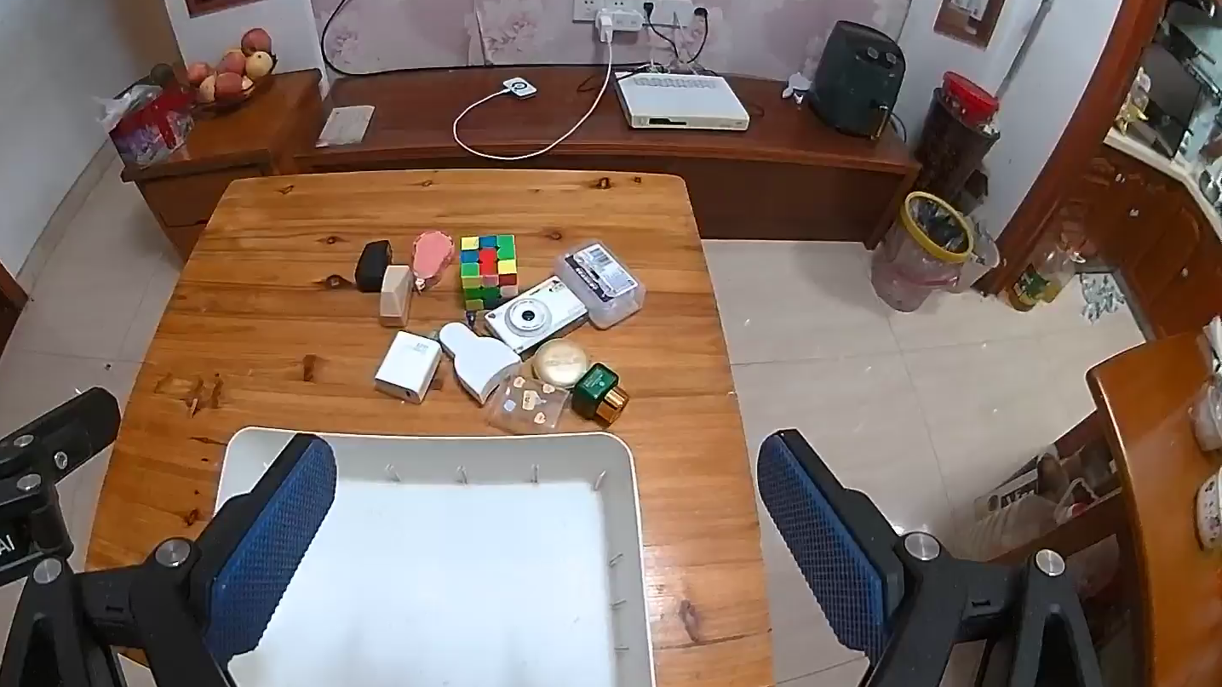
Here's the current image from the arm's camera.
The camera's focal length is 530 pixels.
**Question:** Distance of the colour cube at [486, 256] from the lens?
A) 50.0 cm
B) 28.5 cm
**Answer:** A)

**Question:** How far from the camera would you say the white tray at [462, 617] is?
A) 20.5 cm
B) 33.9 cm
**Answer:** B)

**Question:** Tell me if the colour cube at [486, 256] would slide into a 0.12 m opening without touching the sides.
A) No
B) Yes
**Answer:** B)

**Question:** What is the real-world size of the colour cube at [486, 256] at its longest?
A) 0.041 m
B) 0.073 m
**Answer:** B)

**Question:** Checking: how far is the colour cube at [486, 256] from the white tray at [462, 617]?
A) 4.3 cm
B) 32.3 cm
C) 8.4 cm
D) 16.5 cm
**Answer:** B)

